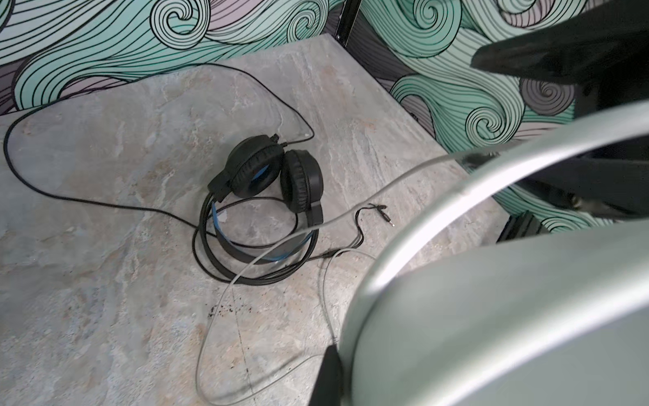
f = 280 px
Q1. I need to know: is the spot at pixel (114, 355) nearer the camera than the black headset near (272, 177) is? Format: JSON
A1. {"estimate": true}

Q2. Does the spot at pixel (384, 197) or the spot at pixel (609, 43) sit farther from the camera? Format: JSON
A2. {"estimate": "spot at pixel (384, 197)"}

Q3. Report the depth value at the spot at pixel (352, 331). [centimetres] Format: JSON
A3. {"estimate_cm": 8.0}

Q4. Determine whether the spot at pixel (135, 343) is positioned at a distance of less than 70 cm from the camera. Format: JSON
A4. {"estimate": true}

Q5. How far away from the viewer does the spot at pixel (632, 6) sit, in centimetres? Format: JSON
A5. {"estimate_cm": 11.2}

